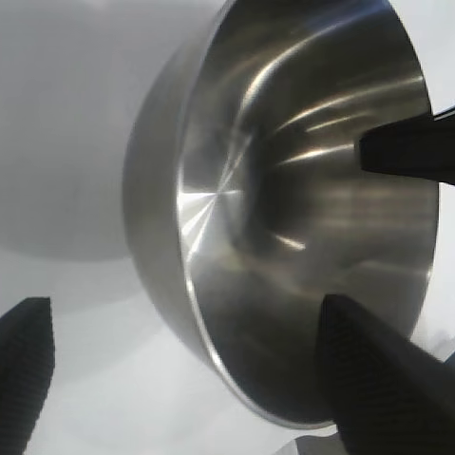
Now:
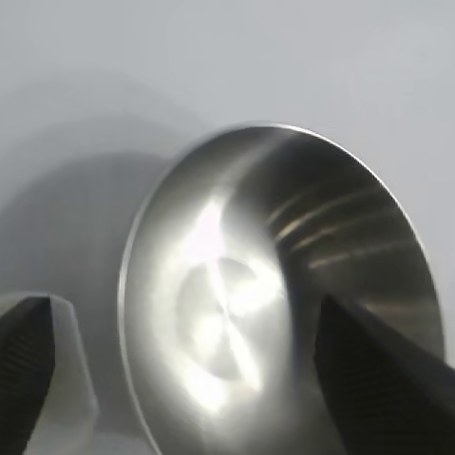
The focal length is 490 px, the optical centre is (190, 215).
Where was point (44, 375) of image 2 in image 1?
on the gripper
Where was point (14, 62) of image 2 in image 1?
out of view
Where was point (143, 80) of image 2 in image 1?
out of view
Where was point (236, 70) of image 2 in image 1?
out of view
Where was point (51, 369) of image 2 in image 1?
on the gripper
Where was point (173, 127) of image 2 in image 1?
out of view
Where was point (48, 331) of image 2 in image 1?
on the gripper
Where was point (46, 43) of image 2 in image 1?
out of view
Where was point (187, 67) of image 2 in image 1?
out of view
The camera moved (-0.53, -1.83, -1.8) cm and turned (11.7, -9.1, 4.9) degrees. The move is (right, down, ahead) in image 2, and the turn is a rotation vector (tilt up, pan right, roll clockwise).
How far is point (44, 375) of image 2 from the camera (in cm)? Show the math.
Match in image 1: it moves with the camera, so can't triangulate
Estimated depth ~ 11.6 cm
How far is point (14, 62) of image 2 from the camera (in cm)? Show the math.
Match in image 1: out of view, so can't triangulate
Estimated depth ~ 31.2 cm
